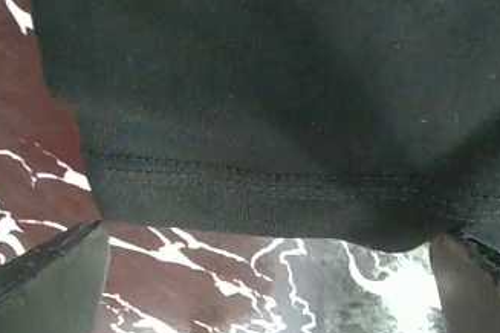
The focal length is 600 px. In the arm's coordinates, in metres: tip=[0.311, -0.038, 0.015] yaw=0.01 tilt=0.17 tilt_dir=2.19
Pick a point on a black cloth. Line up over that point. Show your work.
Black cloth: at (386, 20)
Going straight down, the gripper lands at: (272, 227)
Offset right in the image: about 0.021 m
Offset up in the image: about 0.060 m
Image right, in the arm's axes = (cos(yaw), sin(yaw)) = (cos(0.01), sin(0.01)) = (1.000, 0.010)
Image up, in the arm's axes = (-sin(yaw), cos(yaw)) = (-0.010, 1.000)
Move = offset right * image right + offset up * image up = 0.021 * (1.000, 0.010) + 0.060 * (-0.010, 1.000) = (0.020, 0.060) m
New position = tip + move = (0.311, -0.038) + (0.020, 0.060) = (0.331, 0.022) m
Length of the move = sqrt(0.020^2 + 0.060^2) = 0.063 m
Already lined up (within 0.02 m)? 0.063 >= 0.02, so no
